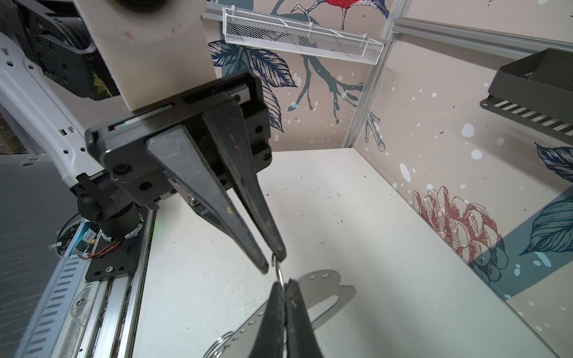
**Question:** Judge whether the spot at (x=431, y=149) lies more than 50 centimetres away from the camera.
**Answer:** yes

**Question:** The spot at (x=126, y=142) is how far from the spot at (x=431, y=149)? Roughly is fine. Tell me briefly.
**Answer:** Somewhere around 73 centimetres.

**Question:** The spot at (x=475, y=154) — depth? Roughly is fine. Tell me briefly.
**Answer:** Around 51 centimetres.

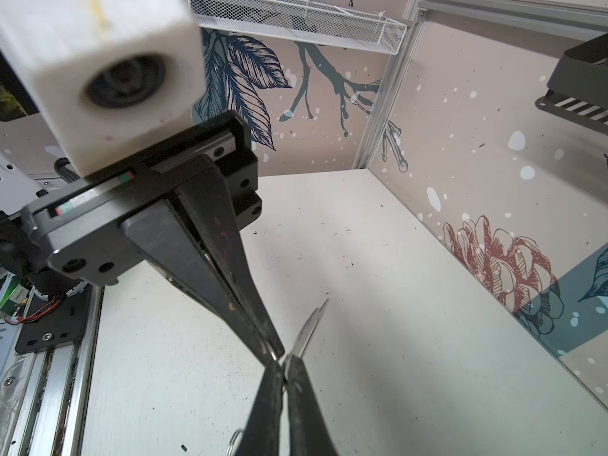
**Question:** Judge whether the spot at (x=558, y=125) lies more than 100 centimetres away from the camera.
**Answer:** no

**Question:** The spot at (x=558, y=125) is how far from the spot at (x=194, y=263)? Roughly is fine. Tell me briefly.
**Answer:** Somewhere around 64 centimetres.

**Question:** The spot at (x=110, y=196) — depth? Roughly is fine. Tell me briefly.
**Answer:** Around 10 centimetres.

